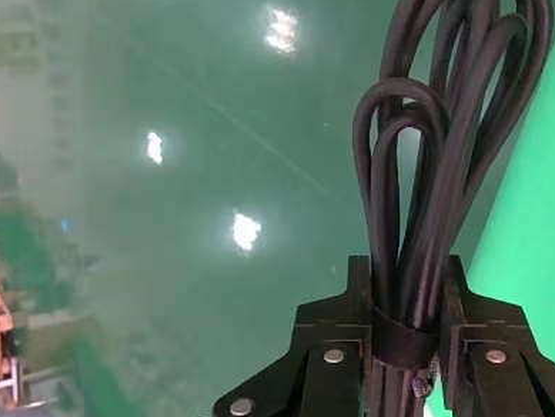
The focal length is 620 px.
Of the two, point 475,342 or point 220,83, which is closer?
point 475,342

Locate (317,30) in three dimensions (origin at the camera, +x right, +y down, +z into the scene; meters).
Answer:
(0.037, -0.152, 0.552)

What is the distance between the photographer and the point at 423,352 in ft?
0.471

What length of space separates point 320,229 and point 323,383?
0.487 m

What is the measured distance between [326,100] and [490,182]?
0.611 feet

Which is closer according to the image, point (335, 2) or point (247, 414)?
point (247, 414)

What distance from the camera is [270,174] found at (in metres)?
0.650

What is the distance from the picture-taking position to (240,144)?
26.99 inches

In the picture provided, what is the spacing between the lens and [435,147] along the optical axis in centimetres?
13.7

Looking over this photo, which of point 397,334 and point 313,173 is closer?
point 397,334

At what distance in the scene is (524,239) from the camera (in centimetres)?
40.7

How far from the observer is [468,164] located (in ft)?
0.445

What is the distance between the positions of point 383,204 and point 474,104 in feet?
0.102

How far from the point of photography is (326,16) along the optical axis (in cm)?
54.0

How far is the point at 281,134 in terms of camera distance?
0.620m

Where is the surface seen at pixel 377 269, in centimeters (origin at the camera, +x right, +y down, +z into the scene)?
(2.5, 1.5, 15.0)

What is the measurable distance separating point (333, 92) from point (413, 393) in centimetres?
42.5
